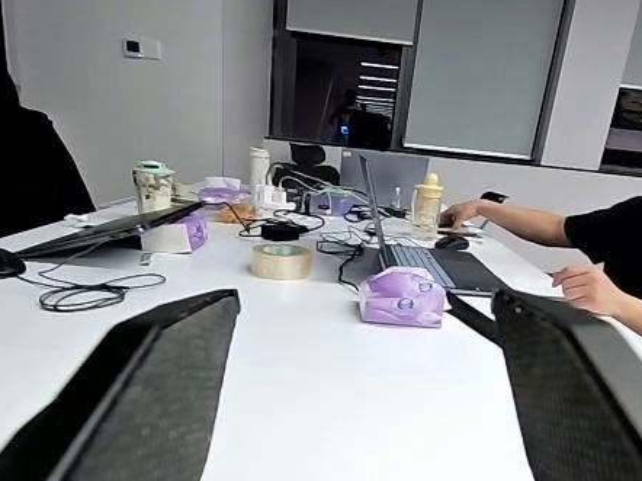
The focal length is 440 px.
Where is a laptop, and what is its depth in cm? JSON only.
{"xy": [458, 272], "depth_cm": 90.1}
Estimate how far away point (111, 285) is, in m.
0.666
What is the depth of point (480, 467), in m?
0.368
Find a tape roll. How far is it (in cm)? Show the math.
Position in the image: (278, 262)
Endpoints: (252, 262), (311, 262)
Size in pixels = 311 − 252 = 59 px
Physical size ≈ 10.5 cm
Depth = focal length × physical size / size in pixels = 440 × 10.5 / 59 = 78.3 cm
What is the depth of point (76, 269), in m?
0.728
